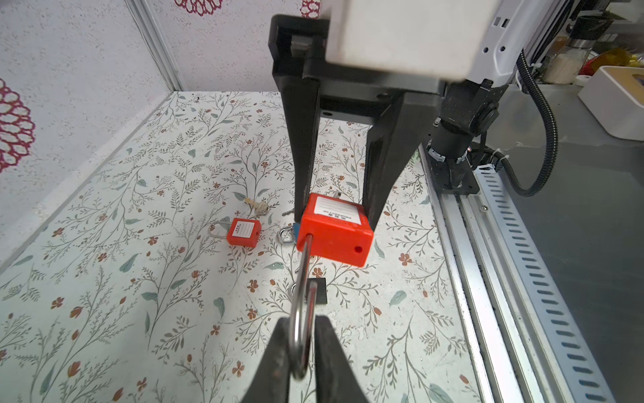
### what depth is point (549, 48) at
57.4 centimeters.

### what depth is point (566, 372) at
24.5 centimeters.

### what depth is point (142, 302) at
32.5 centimeters.

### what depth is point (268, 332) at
29.0 centimeters.

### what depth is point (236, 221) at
37.5 centimeters.

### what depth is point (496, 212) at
37.2 centimeters.

